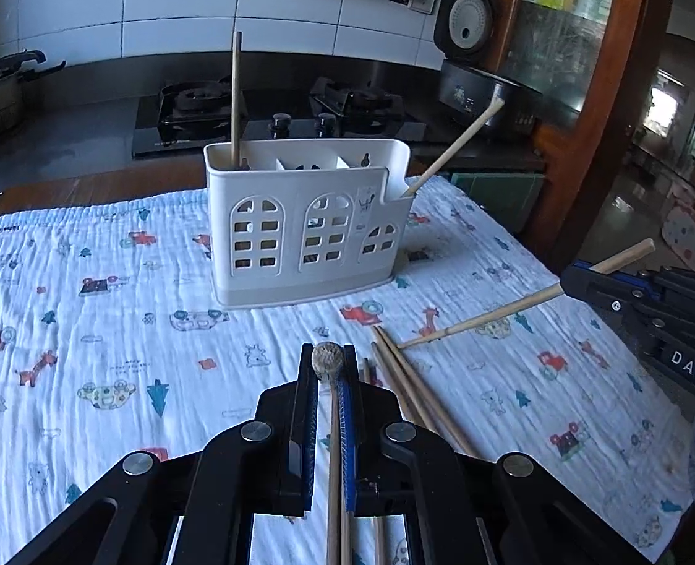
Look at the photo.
**Question:** How far away from the viewer does pixel (149, 345) sit? Reply in plain English.
**Answer:** It's about 0.301 metres away.

**Question:** So how far away from us is pixel (609, 2) in this picture? Reply in plain English.
**Answer:** Around 0.704 metres.

**Question:** Report the depth value at pixel (258, 272). Reply in plain English.
**Answer:** Looks like 0.337 metres.

**Question:** Tell me how far into the scene pixel (25, 185) sits, measured from the camera. Reply in plain English.
**Answer:** I'd say 0.452 metres.

**Question:** Pixel (300, 262) is how far from the camera? Reply in plain English.
**Answer:** 0.346 metres from the camera.

**Question:** Using depth, how far is pixel (258, 272) from pixel (328, 241)? Reply in plain English.
**Answer:** About 0.070 metres.

